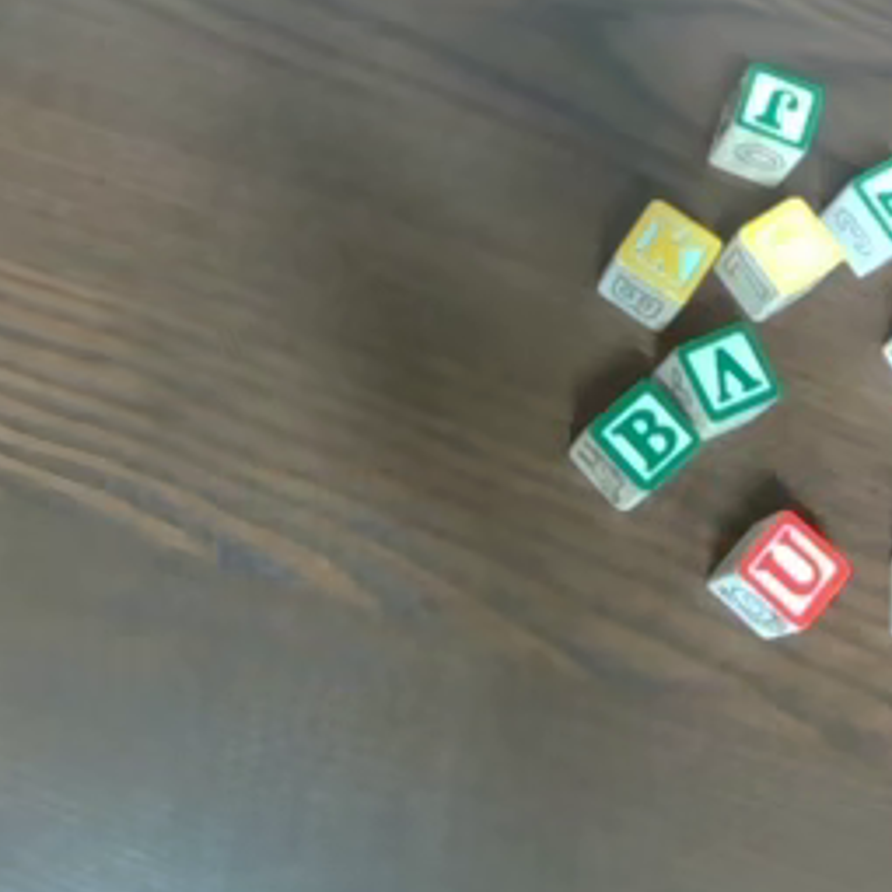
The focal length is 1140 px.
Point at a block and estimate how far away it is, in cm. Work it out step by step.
Pixel: (669, 250)
Edges: (627, 313), (691, 217)
Apparent size = sqrt((691 - 627)^2 + (313 - 217)^2) = 115 px
Real size: about 4.1 cm
Distance = focal length * real size / apparent size = 1140 * 4.1 / 115 = 40.6 cm
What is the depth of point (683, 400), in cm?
40.2
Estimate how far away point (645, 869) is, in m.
0.377
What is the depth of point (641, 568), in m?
0.404
